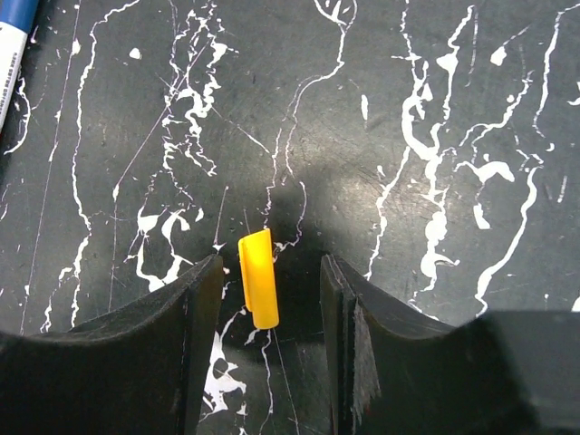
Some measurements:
If objects in the photo were listed from top to bottom, which of the blue cap at column 19, row 14 or the yellow cap at column 256, row 260 would come earlier?
Answer:
the blue cap
Suppose someone at the camera is told the yellow cap at column 256, row 260 is rightward of the blue cap at column 19, row 14. Were they told the truth?
Answer:
yes
Should the camera pan right to bring the blue cap at column 19, row 14 to the centre of the shot?
Answer:
no
